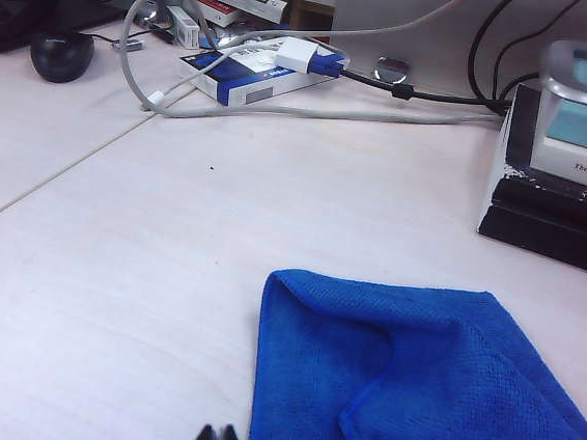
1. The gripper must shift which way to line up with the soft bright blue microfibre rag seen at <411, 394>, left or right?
Looks like right.
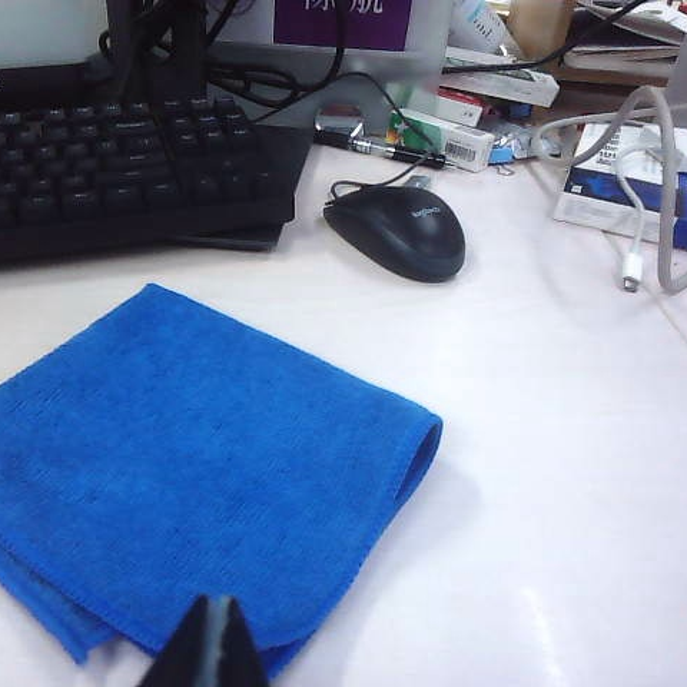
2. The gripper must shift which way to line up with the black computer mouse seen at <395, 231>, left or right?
Looks like right.
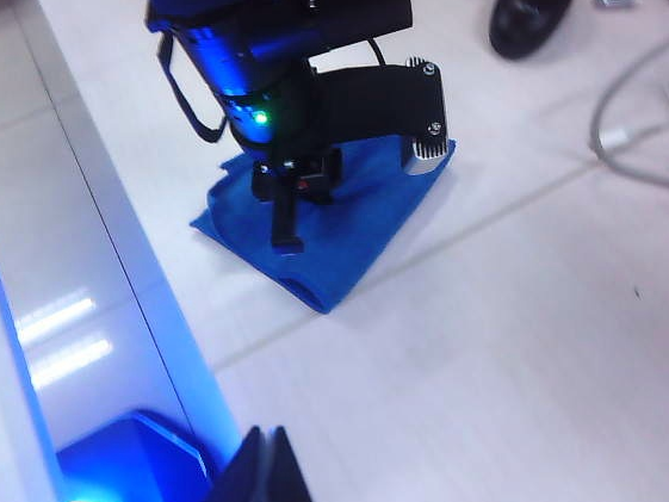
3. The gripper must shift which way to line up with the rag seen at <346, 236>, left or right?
Looks like right.
